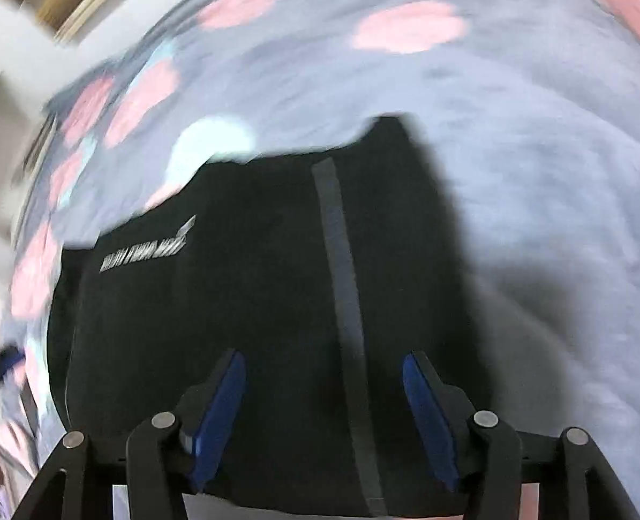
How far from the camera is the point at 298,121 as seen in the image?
0.361m

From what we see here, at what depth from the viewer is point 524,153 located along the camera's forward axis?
0.235m

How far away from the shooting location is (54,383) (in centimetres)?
32.0

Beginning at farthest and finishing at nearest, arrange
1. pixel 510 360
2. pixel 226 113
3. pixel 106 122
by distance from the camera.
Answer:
pixel 106 122 → pixel 226 113 → pixel 510 360

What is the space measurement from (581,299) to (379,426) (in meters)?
0.178

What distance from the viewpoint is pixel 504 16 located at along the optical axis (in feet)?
0.899

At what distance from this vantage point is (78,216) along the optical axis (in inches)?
22.45

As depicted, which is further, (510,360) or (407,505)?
(510,360)

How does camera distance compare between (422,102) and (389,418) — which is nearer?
(389,418)

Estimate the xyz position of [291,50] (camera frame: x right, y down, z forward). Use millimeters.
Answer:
(-43, -304, 408)

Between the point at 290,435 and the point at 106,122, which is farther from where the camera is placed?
the point at 106,122

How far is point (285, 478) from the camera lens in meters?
0.172

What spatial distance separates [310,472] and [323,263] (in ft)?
0.434

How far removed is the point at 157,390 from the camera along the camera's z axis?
0.220 metres

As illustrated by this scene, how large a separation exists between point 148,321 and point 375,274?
0.607ft

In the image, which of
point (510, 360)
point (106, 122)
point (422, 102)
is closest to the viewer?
point (510, 360)

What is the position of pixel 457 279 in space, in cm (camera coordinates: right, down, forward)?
(7.9, 1.1, 17.8)

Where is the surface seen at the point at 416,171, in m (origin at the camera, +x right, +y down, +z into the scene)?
(0.063, -0.059, 0.204)

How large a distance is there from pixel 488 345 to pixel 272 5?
652 mm

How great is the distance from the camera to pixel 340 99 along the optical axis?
13.44 inches

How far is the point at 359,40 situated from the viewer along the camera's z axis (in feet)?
1.173

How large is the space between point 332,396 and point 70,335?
15.08 inches

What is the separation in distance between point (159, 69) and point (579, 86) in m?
0.769
